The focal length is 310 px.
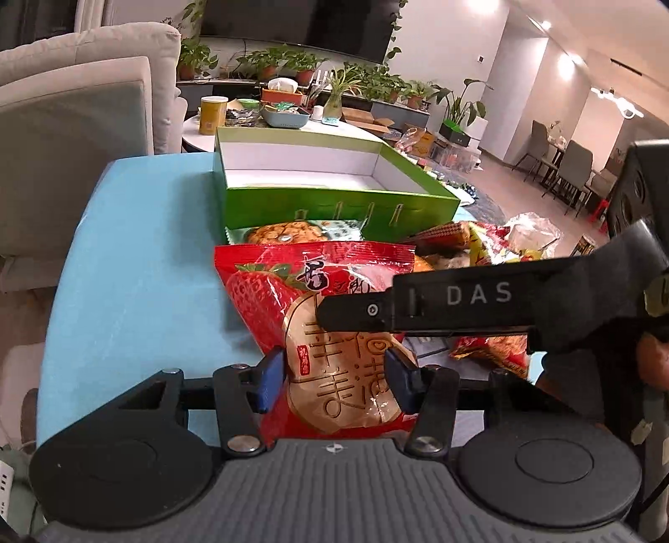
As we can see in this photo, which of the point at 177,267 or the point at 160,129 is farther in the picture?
the point at 160,129

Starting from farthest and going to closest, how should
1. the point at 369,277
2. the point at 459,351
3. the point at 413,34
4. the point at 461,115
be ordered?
the point at 461,115, the point at 413,34, the point at 459,351, the point at 369,277

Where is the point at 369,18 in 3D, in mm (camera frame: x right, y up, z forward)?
(305, 2222, 1949)

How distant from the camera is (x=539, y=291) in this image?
0.245 ft

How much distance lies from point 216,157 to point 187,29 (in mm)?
2264

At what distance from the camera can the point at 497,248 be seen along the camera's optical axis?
0.269 metres

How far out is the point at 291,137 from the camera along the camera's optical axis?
426 millimetres

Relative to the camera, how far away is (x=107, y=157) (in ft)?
1.326

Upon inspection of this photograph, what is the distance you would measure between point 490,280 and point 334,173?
44.7cm

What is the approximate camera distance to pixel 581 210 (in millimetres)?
3635

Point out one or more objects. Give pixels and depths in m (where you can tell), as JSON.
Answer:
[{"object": "open green box", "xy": [335, 184]}, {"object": "light blue table", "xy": [138, 267], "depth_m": 0.243}, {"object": "grey sofa", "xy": [75, 138]}, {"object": "cluttered round table", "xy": [197, 141], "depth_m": 0.773}, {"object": "red snack bag", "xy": [332, 338], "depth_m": 0.141}]

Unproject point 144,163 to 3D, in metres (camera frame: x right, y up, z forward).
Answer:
(-0.294, 0.181, 0.398)

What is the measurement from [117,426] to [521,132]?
188.39 inches

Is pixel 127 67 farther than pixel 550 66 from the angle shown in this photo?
No

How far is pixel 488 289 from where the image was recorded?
0.284 feet

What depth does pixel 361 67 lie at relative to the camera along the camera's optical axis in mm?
2260

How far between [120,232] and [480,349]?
1.198 ft

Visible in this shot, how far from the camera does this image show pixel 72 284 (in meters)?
0.205
